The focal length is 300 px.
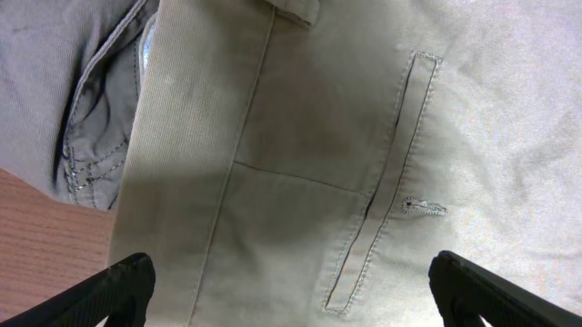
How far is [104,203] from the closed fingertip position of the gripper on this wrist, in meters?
0.098

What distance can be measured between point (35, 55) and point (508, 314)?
6.66 inches

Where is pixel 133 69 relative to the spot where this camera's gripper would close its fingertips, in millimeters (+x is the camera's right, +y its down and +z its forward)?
(-74, -78, 42)

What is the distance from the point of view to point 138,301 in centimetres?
8.6

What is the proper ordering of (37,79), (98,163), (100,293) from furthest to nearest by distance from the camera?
1. (98,163)
2. (37,79)
3. (100,293)

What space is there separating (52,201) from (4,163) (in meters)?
0.034

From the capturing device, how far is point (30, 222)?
151 mm

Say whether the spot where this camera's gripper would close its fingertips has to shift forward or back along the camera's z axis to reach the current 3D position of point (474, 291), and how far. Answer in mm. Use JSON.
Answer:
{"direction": "back", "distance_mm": 21}

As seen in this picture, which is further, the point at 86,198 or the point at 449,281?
the point at 86,198

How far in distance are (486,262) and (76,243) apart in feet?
0.720

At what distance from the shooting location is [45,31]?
0.110 m

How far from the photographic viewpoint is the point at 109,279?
0.073 meters

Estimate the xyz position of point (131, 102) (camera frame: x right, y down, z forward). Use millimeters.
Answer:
(-76, -29, 138)

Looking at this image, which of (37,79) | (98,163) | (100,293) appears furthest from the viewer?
(98,163)

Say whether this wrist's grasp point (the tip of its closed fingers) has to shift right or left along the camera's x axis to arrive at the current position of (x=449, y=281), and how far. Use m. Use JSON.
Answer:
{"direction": "right", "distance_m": 0.046}

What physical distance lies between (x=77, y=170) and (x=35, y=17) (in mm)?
61

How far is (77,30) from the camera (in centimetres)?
11.3

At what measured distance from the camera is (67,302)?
62mm

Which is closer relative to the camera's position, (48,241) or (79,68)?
(79,68)

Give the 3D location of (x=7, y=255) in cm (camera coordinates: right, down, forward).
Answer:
(-14.4, 4.6, 14.7)

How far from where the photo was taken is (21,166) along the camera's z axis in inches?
4.92

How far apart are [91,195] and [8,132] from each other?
0.039m

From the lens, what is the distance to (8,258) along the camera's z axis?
0.483ft

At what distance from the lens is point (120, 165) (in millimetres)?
136

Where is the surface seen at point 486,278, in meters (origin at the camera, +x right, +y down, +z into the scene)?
(0.048, 0.029, 0.073)

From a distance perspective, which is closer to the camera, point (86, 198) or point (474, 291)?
point (474, 291)

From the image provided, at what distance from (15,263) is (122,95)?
0.102 meters
